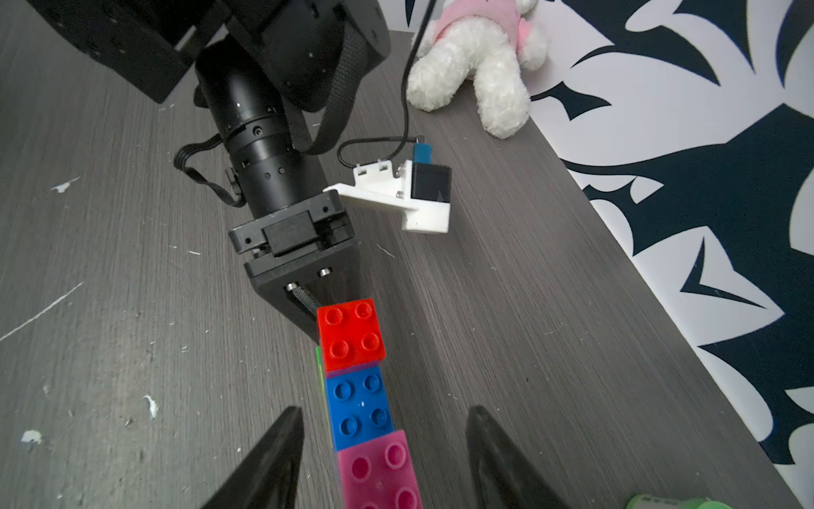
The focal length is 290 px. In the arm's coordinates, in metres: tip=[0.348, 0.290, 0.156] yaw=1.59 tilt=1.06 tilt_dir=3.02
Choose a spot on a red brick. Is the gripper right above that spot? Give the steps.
Red brick: pixel (351, 334)
Where the gripper would land: (367, 432)
Error right in the picture ≈ -0.014 m
Error up in the picture ≈ 0.040 m
Picture right, in the arm's axes = (cos(yaw), sin(yaw)) = (cos(1.59), sin(1.59)) = (-0.019, 1.000)
Picture up, in the arm's axes = (-sin(yaw), cos(yaw)) = (-1.000, -0.019)
Move = error right × picture right + error up × picture up = -0.014 × (-0.019, 1.000) + 0.040 × (-1.000, -0.019) = (-0.040, -0.015) m
Target = tip + move = (0.348, 0.290) + (-0.040, -0.015) = (0.308, 0.275) m
Distance to move = √((-0.040)² + (-0.015)²) = 0.043 m
Lined up (within 0.02 m)? 0.043 ≥ 0.02, so no
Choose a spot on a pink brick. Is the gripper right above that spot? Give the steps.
Pink brick: pixel (378, 470)
Where the gripper would land: (367, 432)
Error right in the picture ≈ 0.004 m
Error up in the picture ≈ -0.014 m
Picture right, in the arm's axes = (cos(yaw), sin(yaw)) = (cos(1.59), sin(1.59)) = (-0.019, 1.000)
Picture up, in the arm's axes = (-sin(yaw), cos(yaw)) = (-1.000, -0.019)
Move = error right × picture right + error up × picture up = 0.004 × (-0.019, 1.000) + (-0.014) × (-1.000, -0.019) = (0.014, 0.004) m
Target = tip + move = (0.348, 0.290) + (0.014, 0.004) = (0.362, 0.294) m
Distance to move = √(0.014² + 0.004²) = 0.015 m
Lined up (within 0.02 m)? 0.015 < 0.02, so yes
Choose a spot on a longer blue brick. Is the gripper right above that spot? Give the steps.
Longer blue brick: pixel (358, 408)
Where the gripper would land: (367, 432)
Error right in the picture ≈ -0.006 m
Error up in the picture ≈ 0.010 m
Picture right, in the arm's axes = (cos(yaw), sin(yaw)) = (cos(1.59), sin(1.59)) = (-0.019, 1.000)
Picture up, in the arm's axes = (-sin(yaw), cos(yaw)) = (-1.000, -0.019)
Move = error right × picture right + error up × picture up = -0.006 × (-0.019, 1.000) + 0.010 × (-1.000, -0.019) = (-0.010, -0.006) m
Target = tip + move = (0.348, 0.290) + (-0.010, -0.006) = (0.338, 0.284) m
Distance to move = √((-0.010)² + (-0.006)²) = 0.012 m
Lined up (within 0.02 m)? 0.012 < 0.02, so yes
